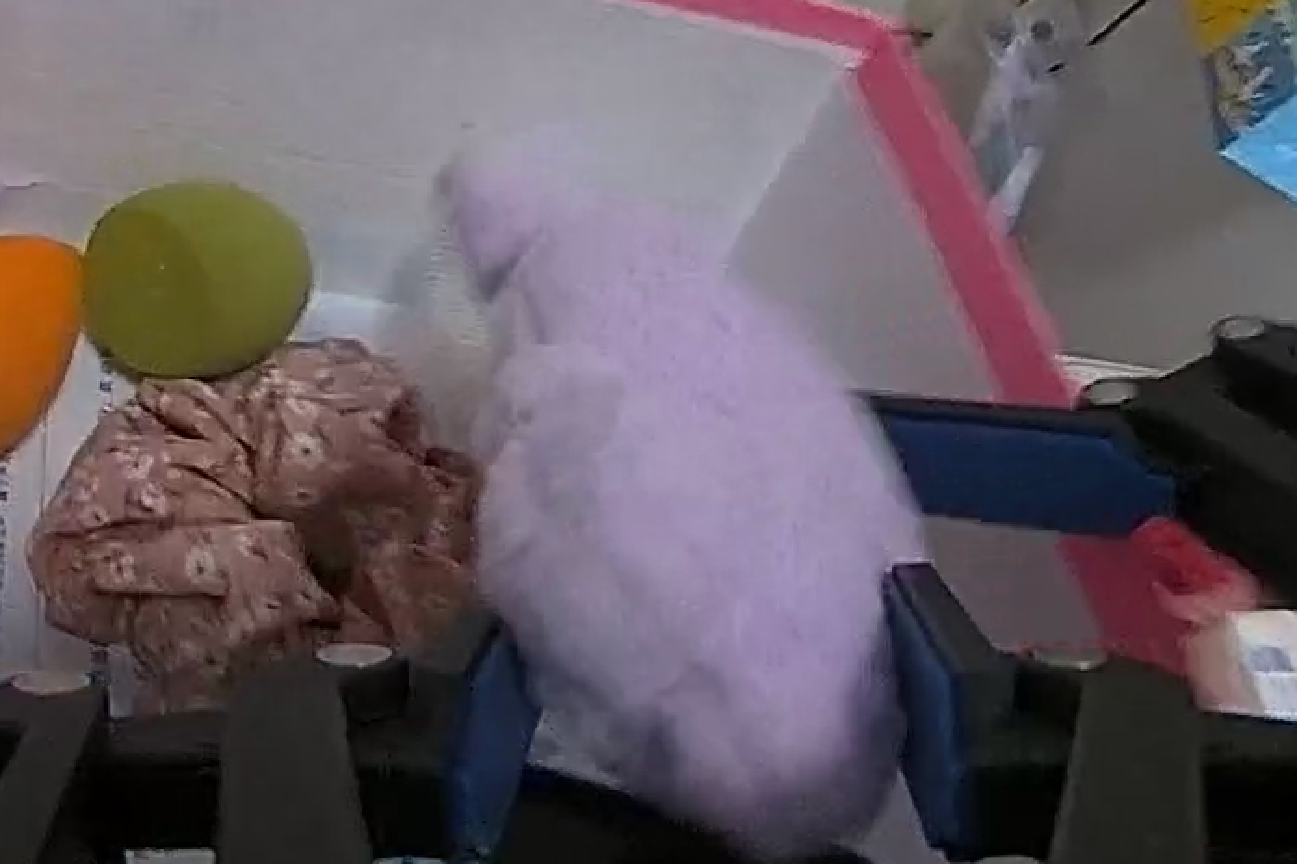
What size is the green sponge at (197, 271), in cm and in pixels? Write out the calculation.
Actual span ≈ 3.9 cm
Opposite edges: (197, 183), (197, 378)
Span in the image = 378 − 183 = 195 px
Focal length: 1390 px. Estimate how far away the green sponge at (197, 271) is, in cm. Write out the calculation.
Depth = focal length × actual span ÷ span in the image = 1390 × 3.9 ÷ 195 = 27.8 cm
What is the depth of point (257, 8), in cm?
25.3
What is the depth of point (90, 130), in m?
0.262
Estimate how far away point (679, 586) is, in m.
0.140
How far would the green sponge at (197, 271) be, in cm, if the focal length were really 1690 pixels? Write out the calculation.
Depth = focal length × actual span ÷ span in the image = 1690 × 3.9 ÷ 195 = 33.8 cm
